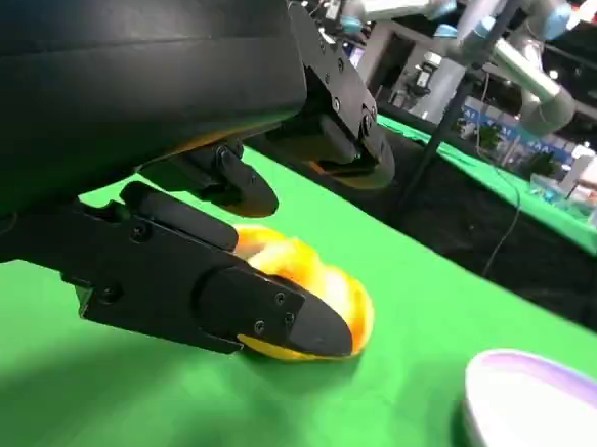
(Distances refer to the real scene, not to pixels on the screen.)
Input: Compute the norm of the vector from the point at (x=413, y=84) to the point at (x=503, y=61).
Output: ~33.5cm
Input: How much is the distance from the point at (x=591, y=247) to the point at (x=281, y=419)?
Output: ~88.6cm
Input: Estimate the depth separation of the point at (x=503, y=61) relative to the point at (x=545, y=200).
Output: ~47.2cm
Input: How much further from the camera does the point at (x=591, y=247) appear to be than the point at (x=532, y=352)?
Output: ~46.1cm
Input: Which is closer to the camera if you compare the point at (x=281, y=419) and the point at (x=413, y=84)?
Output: The point at (x=281, y=419)
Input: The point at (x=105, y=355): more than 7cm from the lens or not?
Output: Yes
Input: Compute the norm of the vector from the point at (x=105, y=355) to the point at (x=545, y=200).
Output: ~101.0cm
